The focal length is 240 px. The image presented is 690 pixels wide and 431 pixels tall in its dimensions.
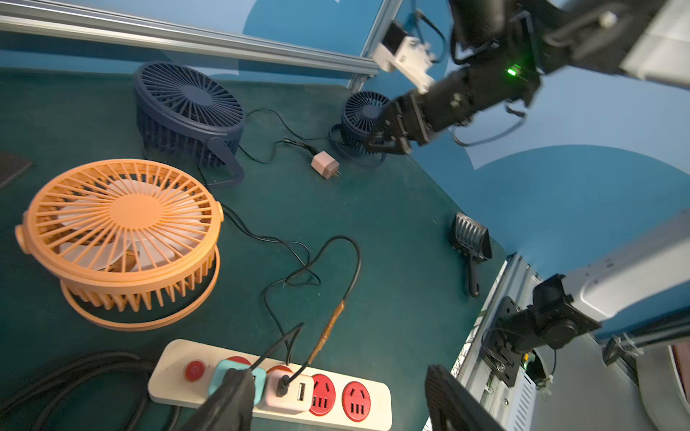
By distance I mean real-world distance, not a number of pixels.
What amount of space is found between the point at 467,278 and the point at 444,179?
0.978ft

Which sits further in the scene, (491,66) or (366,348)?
(366,348)

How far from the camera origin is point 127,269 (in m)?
0.193

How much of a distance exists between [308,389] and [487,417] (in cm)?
19.6

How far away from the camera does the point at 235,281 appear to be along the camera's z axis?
30.3 cm

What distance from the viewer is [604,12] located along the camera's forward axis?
0.198 meters

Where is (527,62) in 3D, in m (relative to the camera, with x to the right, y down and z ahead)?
(0.184, -0.155, 0.238)

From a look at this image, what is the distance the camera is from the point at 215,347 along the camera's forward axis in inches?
9.08

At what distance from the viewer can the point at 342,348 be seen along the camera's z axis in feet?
1.048

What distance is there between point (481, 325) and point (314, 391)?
365 mm

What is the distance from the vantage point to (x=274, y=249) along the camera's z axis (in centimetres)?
35.0

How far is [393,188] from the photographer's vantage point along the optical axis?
572 millimetres

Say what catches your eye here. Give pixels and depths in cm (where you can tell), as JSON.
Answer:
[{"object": "small black scoop", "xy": [470, 242], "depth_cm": 54.5}, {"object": "pale adapter", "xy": [295, 392], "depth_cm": 21.5}, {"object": "loose pink plug", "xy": [325, 165], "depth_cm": 47.0}, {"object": "cream power strip", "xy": [368, 401], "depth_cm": 27.1}, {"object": "teal adapter", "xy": [219, 376]}]

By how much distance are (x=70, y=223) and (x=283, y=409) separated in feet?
0.719

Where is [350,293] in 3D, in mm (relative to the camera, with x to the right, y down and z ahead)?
(15, 90, 368)

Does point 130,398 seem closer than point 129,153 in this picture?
Yes

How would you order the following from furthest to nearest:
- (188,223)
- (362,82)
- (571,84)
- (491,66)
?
(362,82), (571,84), (491,66), (188,223)

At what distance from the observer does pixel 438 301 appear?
0.444m
